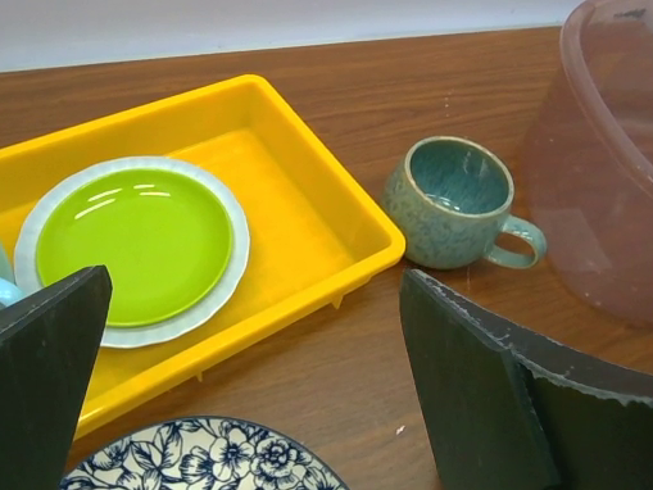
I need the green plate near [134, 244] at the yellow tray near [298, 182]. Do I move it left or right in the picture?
Right
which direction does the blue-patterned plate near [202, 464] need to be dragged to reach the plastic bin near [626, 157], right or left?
Right
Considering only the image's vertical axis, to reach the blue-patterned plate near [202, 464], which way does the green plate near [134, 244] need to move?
Down
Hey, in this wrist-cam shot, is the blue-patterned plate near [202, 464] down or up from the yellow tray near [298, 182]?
Down
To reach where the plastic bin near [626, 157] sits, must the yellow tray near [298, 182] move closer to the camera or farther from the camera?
Closer
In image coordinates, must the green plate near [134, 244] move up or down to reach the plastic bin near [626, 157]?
Up
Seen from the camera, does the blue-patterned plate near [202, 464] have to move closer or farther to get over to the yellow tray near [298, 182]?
Farther
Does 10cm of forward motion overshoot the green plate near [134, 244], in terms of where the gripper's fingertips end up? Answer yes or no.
No
